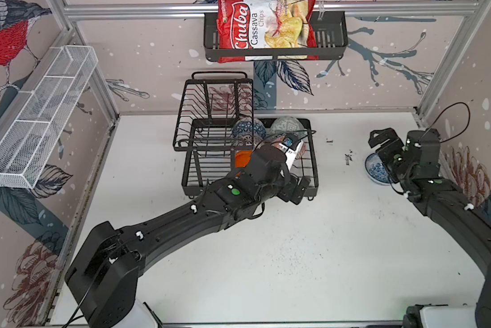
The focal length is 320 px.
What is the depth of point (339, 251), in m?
0.90
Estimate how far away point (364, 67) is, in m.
1.16
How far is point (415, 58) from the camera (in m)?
1.12
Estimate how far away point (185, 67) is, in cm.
115.2
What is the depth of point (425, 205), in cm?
62.4
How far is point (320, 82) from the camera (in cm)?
121.3
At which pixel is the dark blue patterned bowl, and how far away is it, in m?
(249, 129), 1.140 m
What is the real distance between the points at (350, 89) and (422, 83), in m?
0.26
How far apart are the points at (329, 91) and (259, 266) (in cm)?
70.1
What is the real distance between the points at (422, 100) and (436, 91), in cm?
5.7
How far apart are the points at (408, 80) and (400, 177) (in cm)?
61.7
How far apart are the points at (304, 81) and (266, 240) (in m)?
0.60
